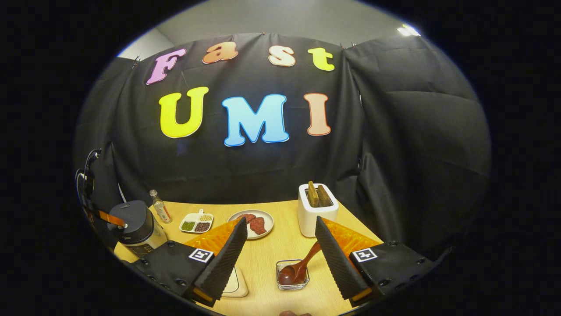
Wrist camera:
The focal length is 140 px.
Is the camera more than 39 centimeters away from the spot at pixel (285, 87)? Yes.
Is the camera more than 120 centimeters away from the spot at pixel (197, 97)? No.
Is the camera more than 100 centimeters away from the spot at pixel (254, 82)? No.
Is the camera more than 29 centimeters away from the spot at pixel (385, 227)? Yes.
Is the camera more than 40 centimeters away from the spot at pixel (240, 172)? Yes.
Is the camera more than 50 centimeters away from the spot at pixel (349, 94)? Yes.
